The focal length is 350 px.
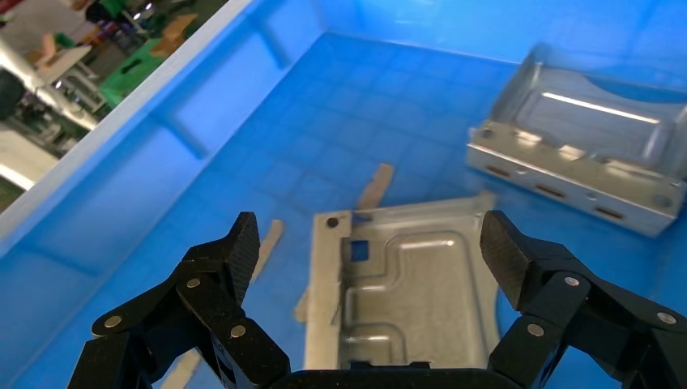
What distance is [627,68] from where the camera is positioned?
0.23m

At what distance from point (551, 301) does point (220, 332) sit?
8.7 cm

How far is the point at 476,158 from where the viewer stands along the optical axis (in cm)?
22.5

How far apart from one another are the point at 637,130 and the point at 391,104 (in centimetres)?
16.1

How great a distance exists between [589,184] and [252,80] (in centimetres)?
25.9

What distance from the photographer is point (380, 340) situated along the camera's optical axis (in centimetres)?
19.0

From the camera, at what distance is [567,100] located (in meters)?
0.24

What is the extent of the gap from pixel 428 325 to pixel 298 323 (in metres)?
0.07

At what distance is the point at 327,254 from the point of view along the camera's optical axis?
20.6cm

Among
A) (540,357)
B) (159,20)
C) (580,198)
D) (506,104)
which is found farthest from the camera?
(159,20)

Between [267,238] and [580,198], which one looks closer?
[580,198]

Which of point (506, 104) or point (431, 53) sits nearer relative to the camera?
point (506, 104)

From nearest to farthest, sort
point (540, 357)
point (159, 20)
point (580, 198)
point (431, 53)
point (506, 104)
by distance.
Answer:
1. point (540, 357)
2. point (580, 198)
3. point (506, 104)
4. point (431, 53)
5. point (159, 20)

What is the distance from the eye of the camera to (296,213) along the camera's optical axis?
24.8cm

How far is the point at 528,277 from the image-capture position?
0.392 ft

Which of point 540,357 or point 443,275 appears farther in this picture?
point 443,275

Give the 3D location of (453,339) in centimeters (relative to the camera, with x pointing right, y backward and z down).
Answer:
(5.6, -18.0, 7.3)

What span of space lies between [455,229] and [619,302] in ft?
0.38

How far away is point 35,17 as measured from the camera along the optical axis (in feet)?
6.92

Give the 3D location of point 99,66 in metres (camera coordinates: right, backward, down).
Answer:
(-1.527, -2.175, -0.823)

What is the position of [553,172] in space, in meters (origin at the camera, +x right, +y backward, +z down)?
(0.118, -0.197, -0.015)

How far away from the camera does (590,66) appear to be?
24.5cm

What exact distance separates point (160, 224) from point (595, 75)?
339mm
